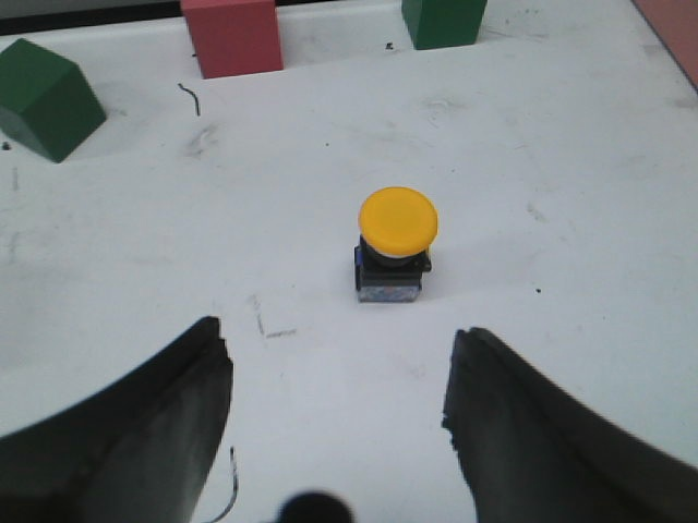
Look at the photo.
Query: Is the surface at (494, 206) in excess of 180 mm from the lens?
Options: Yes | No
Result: Yes
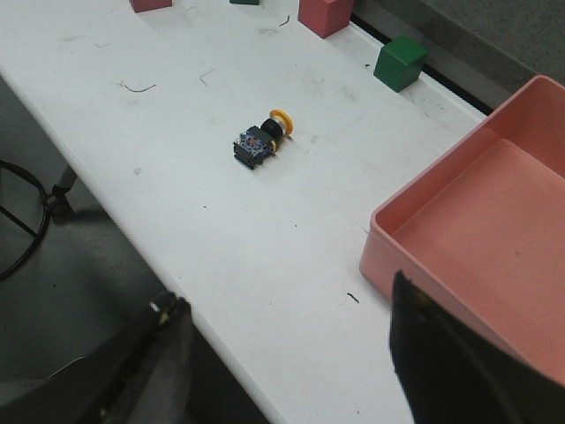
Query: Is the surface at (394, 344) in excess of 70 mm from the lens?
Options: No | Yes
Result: Yes
